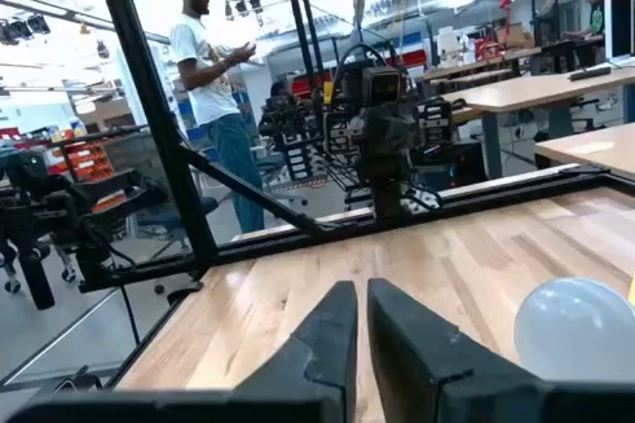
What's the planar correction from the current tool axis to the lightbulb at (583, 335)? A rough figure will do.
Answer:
right 16 cm / down 10 cm
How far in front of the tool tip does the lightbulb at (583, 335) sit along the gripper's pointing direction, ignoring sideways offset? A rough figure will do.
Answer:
13 cm
